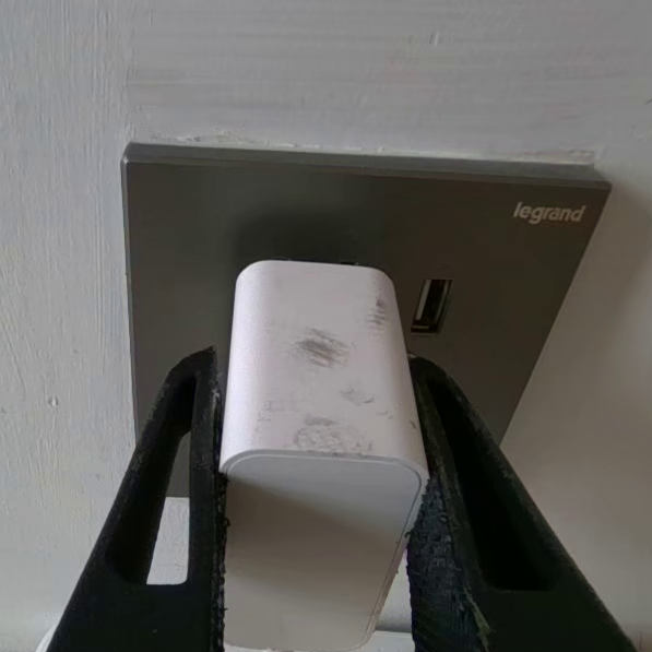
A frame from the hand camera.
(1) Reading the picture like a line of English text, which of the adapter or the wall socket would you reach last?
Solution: The wall socket
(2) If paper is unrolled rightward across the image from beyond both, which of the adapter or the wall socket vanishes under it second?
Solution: The wall socket
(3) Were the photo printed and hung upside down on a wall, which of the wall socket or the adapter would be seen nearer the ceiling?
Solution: The adapter
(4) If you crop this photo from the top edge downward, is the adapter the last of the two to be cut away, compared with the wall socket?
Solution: Yes
